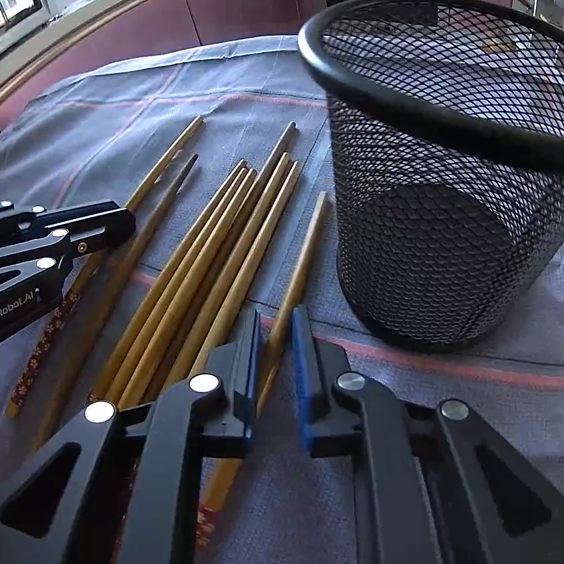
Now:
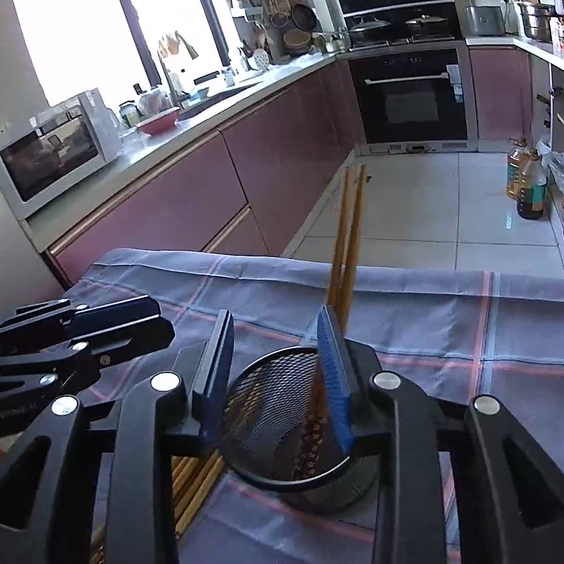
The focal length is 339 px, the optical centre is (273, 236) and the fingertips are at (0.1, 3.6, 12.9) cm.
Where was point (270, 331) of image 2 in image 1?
[285, 97]
